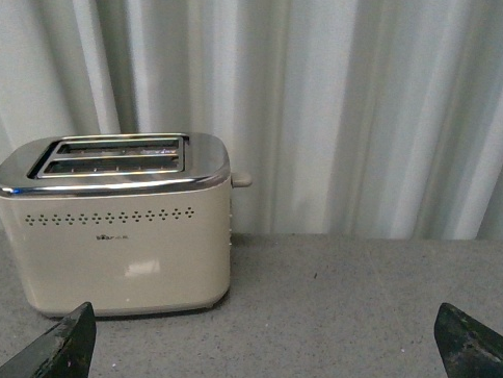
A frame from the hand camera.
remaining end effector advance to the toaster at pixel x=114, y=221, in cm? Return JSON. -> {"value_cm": 28.9}
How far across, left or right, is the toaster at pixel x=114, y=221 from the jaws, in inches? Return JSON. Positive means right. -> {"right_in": -4.7}
